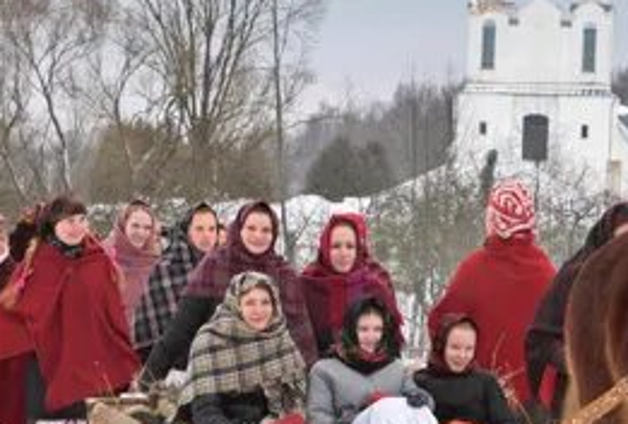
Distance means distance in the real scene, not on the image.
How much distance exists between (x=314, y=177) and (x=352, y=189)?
2472 mm

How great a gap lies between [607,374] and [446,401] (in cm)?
128

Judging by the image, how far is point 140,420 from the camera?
27.7 feet

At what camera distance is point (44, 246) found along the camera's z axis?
10.8 meters

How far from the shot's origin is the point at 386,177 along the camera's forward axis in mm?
75316

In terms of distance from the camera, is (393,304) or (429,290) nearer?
(393,304)

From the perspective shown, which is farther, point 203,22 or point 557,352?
point 203,22

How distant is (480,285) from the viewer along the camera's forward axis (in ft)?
33.1

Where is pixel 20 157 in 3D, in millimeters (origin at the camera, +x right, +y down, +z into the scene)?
(-6913, -1269, 44178)

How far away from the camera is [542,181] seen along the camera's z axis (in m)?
57.5

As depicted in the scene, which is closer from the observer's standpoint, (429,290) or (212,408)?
(212,408)

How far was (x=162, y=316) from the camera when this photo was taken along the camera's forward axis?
443 inches

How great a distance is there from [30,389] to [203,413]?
8.76 ft

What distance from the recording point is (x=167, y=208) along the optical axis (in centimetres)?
3840

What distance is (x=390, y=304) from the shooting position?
31.0ft

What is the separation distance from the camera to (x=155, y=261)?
12559mm

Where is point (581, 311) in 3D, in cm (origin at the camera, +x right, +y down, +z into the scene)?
(115, 43, 785)

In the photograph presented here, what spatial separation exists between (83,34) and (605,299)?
117 feet

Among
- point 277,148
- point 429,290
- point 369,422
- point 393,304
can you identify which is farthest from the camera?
point 277,148

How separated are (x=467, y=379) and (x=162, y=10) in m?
35.6

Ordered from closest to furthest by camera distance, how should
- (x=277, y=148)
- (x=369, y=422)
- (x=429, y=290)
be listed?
(x=369, y=422), (x=429, y=290), (x=277, y=148)

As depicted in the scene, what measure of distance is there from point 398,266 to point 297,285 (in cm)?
2728

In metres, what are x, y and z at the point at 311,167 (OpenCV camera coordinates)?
(-0.09, -1.83, 76.18)
